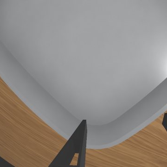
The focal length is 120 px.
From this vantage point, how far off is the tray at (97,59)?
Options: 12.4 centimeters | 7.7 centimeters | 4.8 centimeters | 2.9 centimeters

12.4 centimeters

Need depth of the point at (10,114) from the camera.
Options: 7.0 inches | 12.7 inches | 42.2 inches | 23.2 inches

7.0 inches

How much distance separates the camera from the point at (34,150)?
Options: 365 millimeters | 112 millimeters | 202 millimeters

202 millimeters

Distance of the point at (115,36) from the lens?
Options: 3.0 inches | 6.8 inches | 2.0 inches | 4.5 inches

4.5 inches

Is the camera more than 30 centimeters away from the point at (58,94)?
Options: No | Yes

No

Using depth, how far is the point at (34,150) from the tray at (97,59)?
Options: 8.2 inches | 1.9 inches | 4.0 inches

8.2 inches

